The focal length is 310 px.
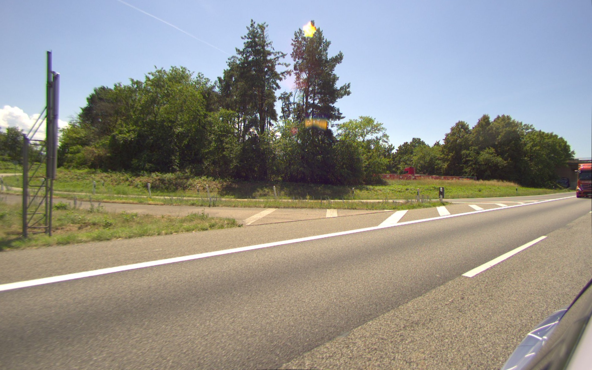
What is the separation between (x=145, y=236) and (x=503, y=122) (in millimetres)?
88042

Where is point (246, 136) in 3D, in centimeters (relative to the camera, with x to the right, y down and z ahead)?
(-536, -501, 3571)

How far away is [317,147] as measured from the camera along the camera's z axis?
34.7 metres

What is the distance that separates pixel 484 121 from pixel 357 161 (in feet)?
192

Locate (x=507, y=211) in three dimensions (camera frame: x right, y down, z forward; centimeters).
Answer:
(1074, 143, 1521)

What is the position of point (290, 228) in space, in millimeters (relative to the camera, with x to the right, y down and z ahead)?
(-40, 1366, 9145)

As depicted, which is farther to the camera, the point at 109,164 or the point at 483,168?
the point at 483,168

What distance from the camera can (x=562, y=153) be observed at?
73827 mm

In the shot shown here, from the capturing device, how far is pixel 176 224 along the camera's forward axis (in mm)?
9173

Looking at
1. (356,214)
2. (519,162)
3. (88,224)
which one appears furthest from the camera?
(519,162)

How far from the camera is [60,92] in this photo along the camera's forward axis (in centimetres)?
795

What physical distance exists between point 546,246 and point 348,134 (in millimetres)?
30138

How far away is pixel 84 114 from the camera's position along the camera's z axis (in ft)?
181

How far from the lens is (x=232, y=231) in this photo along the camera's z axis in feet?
28.7

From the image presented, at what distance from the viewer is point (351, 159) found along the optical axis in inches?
1539

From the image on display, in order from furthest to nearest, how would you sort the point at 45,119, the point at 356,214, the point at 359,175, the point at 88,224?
the point at 359,175 → the point at 356,214 → the point at 88,224 → the point at 45,119

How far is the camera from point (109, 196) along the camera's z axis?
59.5ft

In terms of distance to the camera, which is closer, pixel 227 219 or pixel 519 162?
pixel 227 219

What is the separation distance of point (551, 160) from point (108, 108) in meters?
89.9

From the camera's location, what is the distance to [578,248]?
22.6ft

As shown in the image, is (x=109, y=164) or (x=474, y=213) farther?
(x=109, y=164)

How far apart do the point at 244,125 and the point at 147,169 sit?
13003 millimetres

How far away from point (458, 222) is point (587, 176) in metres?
34.3
